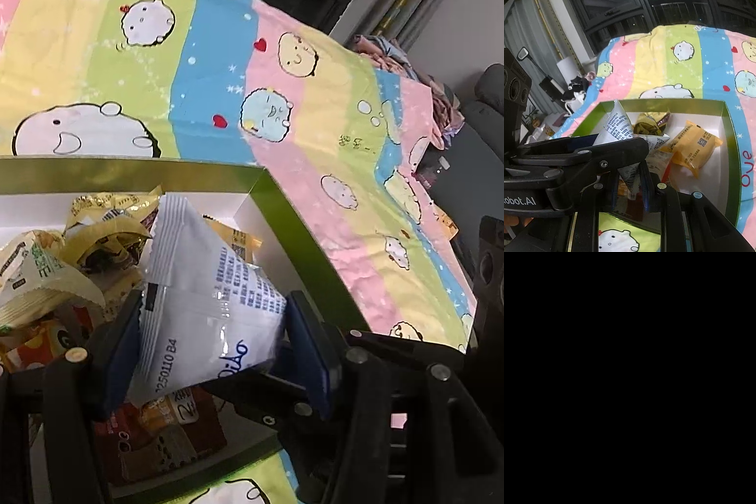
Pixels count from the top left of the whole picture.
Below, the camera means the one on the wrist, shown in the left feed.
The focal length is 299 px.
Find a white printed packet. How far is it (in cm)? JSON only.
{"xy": [200, 264], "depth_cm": 10.1}
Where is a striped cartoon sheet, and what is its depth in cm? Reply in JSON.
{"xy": [122, 50], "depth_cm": 32.6}
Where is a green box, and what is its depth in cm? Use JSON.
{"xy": [103, 165], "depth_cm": 19.1}
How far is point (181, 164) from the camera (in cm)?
22.2
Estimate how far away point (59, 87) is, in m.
0.298
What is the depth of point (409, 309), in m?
0.342
